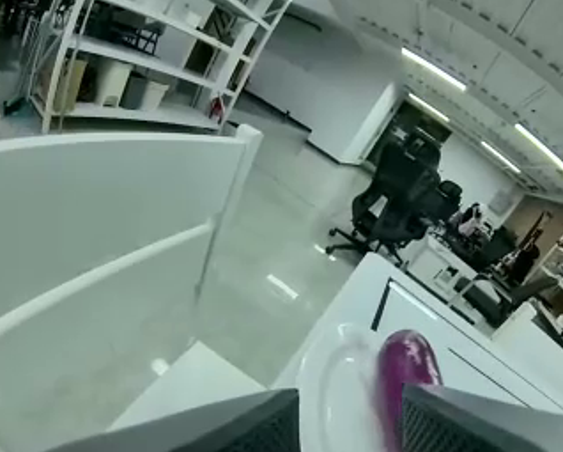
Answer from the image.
<question>Which of the point at (335, 238) and the point at (195, 107) is at the greater distance from the camera? Answer in a sentence.</question>
<answer>Of the point at (335, 238) and the point at (195, 107), the more remote from the camera is the point at (195, 107).</answer>
<question>I'd like to know the distance between the point at (335, 238) and the point at (493, 54). [m] Answer in a sentence.</question>
<answer>The estimated distance from the point at (493, 54) to the point at (335, 238) is 3.359 metres.</answer>
<question>Tell me which of the point at (493, 54) and the point at (539, 362) sits nearer to the lens. Answer in a sentence.</question>
<answer>From the camera's viewpoint, the closer of the point at (493, 54) and the point at (539, 362) is the point at (539, 362).</answer>
<question>Which is at less depth: the point at (204, 234) or the point at (216, 148)? Answer in a sentence.</question>
<answer>Between the point at (204, 234) and the point at (216, 148), the one closer to the camera is the point at (216, 148).</answer>
<question>What's the length of the vector from the point at (204, 234) to the point at (498, 364) in m? Answer in a sentence.</question>
<answer>The distance separating the point at (204, 234) and the point at (498, 364) is roughly 0.475 metres.</answer>
<question>What's the distance to the point at (498, 364) from the camera position in m? Answer in a sentence.</question>
<answer>The photo places the point at (498, 364) at a depth of 0.282 metres.</answer>
